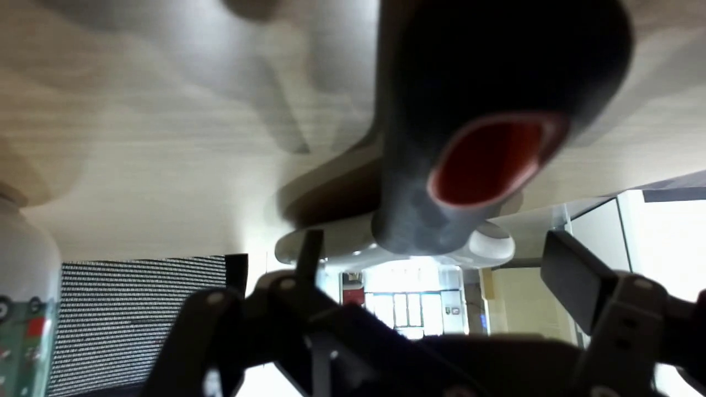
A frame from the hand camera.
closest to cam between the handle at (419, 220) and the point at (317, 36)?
the point at (317, 36)
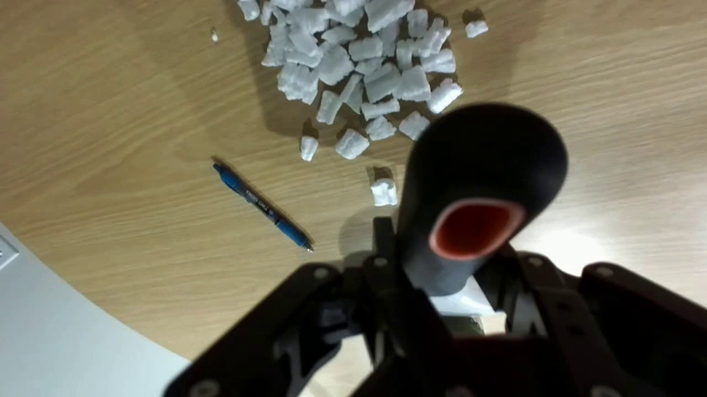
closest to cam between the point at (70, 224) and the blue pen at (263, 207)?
the blue pen at (263, 207)
